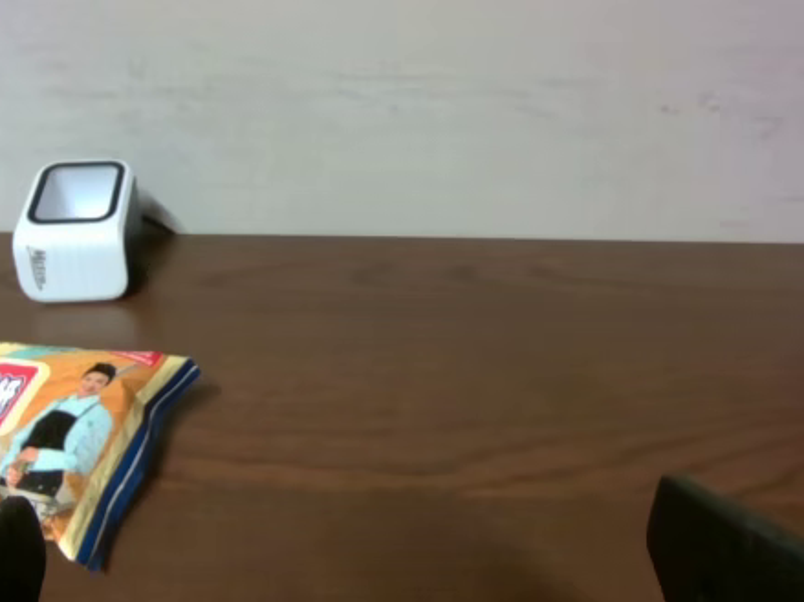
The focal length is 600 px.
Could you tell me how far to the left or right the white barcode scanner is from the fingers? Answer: left: 8.0 in
